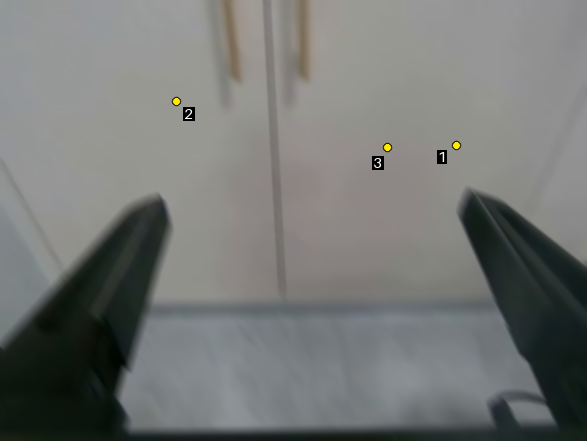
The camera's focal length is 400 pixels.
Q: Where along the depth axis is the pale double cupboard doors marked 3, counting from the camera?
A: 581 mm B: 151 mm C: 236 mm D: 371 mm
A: A
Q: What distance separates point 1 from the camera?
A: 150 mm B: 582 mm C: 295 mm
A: B
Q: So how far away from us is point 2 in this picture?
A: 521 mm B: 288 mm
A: A
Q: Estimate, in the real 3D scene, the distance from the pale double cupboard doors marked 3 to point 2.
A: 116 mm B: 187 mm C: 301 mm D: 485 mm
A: C
